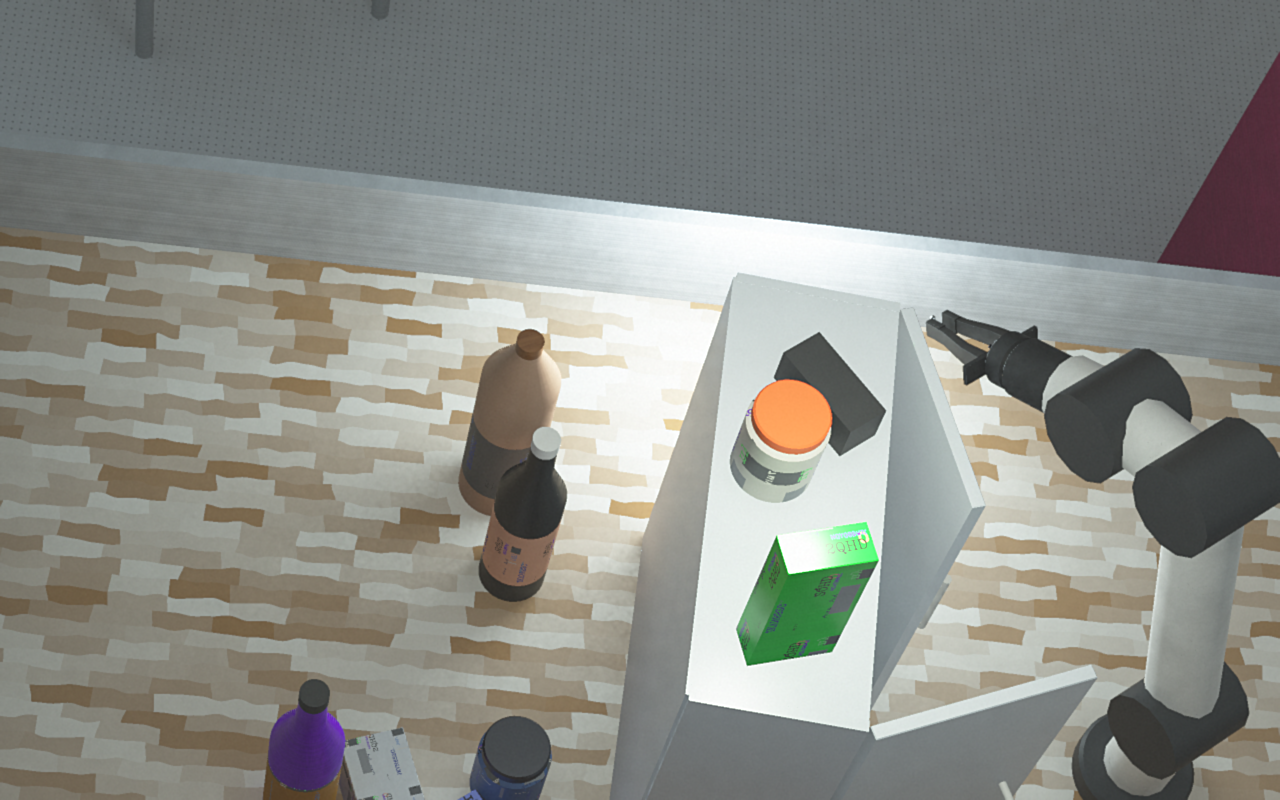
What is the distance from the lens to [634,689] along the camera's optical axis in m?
2.910

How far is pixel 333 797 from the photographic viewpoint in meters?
2.819

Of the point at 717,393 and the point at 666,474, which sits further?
the point at 666,474

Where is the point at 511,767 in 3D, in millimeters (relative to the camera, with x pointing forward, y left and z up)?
(2850, 135, -385)

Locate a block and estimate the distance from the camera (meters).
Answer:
[837,390], 2.577 meters

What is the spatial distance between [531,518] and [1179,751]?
73.0 centimetres

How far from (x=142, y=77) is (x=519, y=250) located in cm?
118.0

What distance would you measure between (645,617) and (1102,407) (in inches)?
21.58

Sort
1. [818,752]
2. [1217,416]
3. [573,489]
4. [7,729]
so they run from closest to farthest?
[818,752], [7,729], [573,489], [1217,416]

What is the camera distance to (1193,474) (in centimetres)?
265.1

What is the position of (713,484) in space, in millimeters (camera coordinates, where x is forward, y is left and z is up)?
(2555, -69, -79)

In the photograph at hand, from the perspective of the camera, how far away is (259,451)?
10.220 feet

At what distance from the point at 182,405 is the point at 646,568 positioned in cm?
57.3

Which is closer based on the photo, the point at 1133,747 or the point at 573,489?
the point at 1133,747

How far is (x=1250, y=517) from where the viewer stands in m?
2.687

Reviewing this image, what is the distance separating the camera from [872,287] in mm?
3286

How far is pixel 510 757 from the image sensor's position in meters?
2.856

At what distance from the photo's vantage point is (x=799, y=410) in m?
2.489
